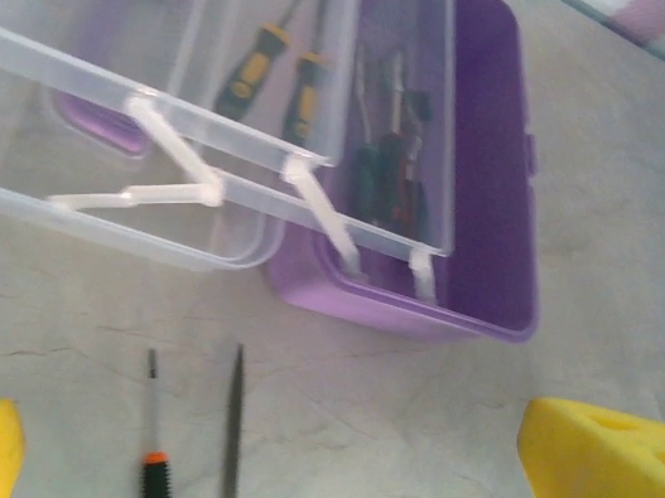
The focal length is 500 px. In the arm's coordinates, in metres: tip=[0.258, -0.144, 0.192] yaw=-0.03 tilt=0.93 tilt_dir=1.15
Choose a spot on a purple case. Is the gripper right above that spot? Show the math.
Purple case: at (488, 188)
Where the gripper would land: (103, 433)
Gap right in the picture ≈ 0.236 m
Gap up in the picture ≈ 0.161 m
Picture right, in the arm's axes = (cos(yaw), sin(yaw)) = (cos(-0.03), sin(-0.03)) = (1.000, -0.030)
Picture up, in the arm's axes = (-sin(yaw), cos(yaw)) = (0.030, 1.000)
Move = gap right × picture right + gap up × picture up = 0.236 × (1.000, -0.030) + 0.161 × (0.030, 1.000) = (0.241, 0.154) m
Goal = tip + move = (0.258, -0.144) + (0.241, 0.154) = (0.499, 0.010) m
Distance to move = √(0.241² + 0.154²) = 0.286 m
Lined up (within 0.02 m)? 0.286 ≥ 0.02, so no
